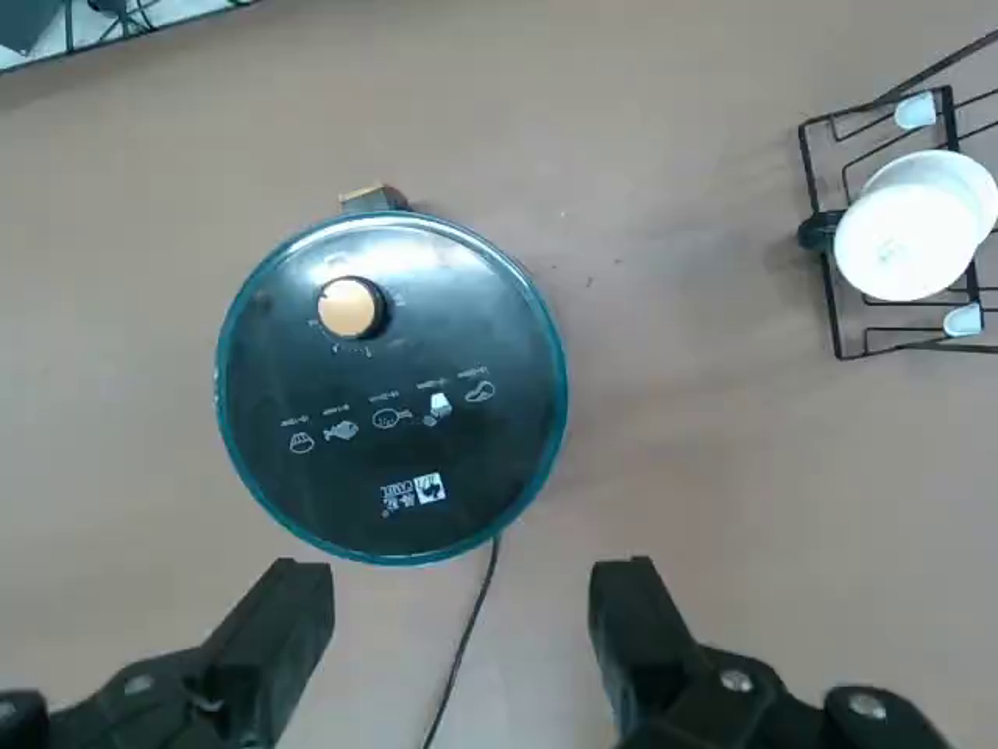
- So how far away from us is the knob in this picture in mm? Reply in plain English.
- It's 324 millimetres away.
- Can the hand, opened 80 millimetres, get around the knob?
- Yep
